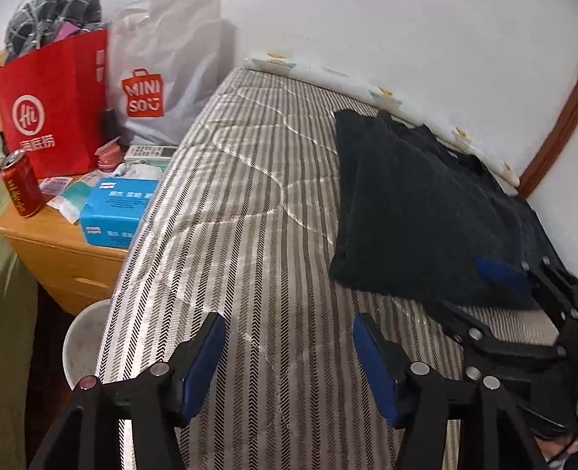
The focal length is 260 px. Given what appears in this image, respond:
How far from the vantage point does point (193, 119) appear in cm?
42.2

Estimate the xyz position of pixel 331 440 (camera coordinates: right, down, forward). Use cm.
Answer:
(2.1, 10.0, 9.6)

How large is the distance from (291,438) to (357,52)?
0.60 meters

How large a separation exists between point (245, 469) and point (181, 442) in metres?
0.03

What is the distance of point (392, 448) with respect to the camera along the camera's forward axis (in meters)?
0.10

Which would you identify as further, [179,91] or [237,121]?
[179,91]

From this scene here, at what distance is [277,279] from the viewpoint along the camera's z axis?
15.0 centimetres

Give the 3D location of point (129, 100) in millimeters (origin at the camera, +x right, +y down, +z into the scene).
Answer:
(-289, -251, 361)

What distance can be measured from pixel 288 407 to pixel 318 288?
0.07m

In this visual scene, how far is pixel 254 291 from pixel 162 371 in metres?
0.08

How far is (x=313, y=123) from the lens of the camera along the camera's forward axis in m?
0.32

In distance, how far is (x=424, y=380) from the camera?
0.06m

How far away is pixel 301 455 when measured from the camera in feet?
0.29

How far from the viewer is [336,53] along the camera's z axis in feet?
1.43

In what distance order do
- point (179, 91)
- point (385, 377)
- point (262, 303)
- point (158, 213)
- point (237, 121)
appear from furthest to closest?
point (179, 91), point (237, 121), point (158, 213), point (262, 303), point (385, 377)

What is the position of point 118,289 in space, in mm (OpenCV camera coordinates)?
(-94, 29, 118)

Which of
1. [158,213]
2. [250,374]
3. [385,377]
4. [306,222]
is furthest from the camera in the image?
[306,222]

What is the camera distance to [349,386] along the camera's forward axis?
0.12 metres

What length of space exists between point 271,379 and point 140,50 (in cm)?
47.6

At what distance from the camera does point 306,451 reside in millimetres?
90

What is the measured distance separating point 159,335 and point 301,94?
40.8cm

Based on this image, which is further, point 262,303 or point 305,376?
point 262,303

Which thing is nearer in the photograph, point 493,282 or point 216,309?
point 216,309
